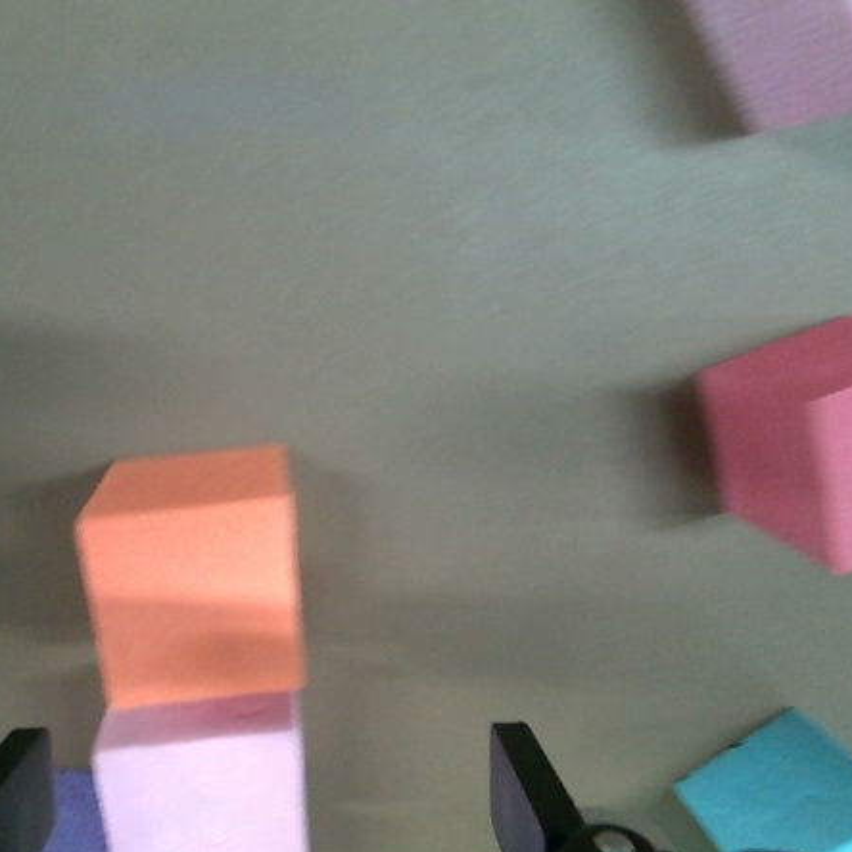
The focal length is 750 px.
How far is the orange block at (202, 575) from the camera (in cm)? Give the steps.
True size ≈ 5.9 cm
Endpoints: (87, 588), (295, 565)
Apparent size = √((295 − 87)² + (588 − 565)²) = 209 px
Distance = focal length × true size ÷ apparent size = 750 × 5.9 ÷ 209 = 21.2 cm
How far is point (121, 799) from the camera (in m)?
0.218
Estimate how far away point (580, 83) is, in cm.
23.9
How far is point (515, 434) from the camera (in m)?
0.271
